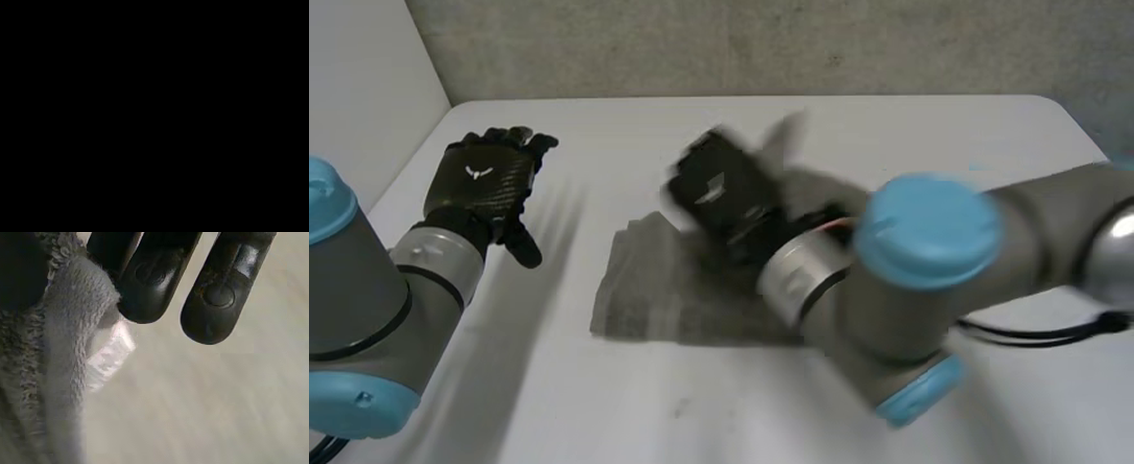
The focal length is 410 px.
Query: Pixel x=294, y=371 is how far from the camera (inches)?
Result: Estimated at 25.2 inches.
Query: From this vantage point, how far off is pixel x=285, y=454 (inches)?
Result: It's about 23.3 inches away.
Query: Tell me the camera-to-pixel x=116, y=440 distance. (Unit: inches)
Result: The depth is 25.5 inches.
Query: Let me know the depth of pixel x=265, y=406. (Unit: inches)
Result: Roughly 24.6 inches from the viewpoint.
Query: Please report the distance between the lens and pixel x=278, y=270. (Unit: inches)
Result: I'd estimate 28.4 inches.
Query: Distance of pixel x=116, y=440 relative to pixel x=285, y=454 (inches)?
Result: Approximately 9.4 inches.
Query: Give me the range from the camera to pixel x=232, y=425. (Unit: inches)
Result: Depth: 24.5 inches.
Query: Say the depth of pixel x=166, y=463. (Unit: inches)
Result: 24.3 inches.
